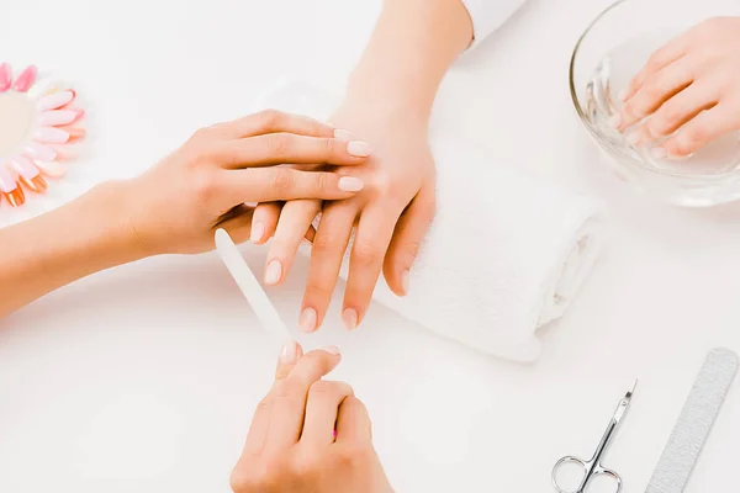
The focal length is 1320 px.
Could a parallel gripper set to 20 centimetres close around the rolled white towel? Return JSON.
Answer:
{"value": true}
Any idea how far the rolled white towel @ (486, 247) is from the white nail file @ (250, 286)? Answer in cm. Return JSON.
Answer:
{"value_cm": 16.6}
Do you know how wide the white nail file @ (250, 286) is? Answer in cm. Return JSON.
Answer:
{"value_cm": 1.2}
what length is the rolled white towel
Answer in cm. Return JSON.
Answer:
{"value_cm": 24.2}
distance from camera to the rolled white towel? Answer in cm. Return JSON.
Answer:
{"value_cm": 89.5}
